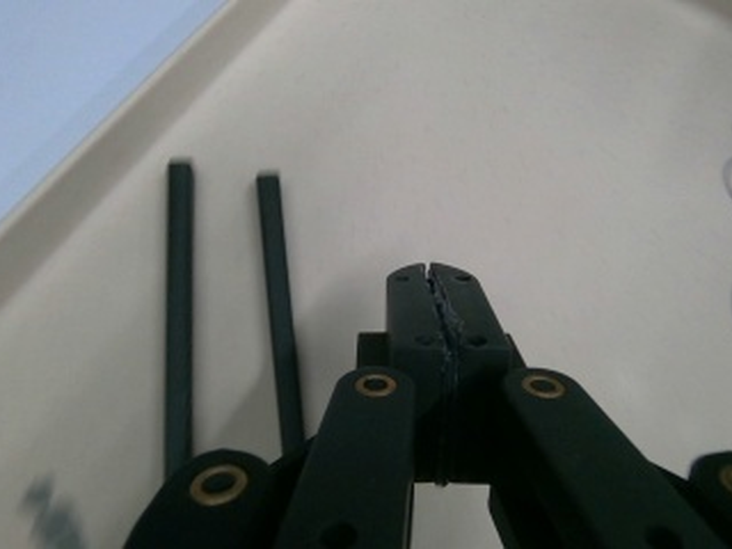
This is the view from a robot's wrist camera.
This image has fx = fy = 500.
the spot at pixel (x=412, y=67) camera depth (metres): 0.16
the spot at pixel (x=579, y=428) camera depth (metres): 0.06
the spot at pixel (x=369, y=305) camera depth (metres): 0.13
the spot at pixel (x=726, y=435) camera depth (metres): 0.12
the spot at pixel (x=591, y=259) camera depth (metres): 0.14
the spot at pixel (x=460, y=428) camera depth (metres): 0.08
